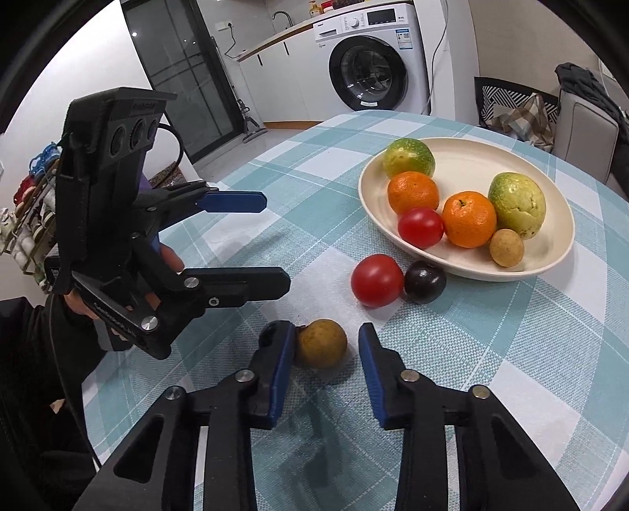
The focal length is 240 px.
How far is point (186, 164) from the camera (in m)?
1.276
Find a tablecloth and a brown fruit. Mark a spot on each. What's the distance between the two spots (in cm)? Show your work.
Tablecloth: at (491, 353), depth ~ 10.9 cm
Brown fruit: at (321, 343), depth ~ 11.6 cm
Offset in the image plane ~ 9.8 cm
Depth offset = 11.6 - 10.9 = 0.7 cm
Distance = sqrt(offset in the image plane**2 + depth offset**2) = sqrt(9.8**2 + 0.7**2) = 9.8 cm
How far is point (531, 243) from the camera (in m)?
0.139
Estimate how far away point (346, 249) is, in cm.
18.7
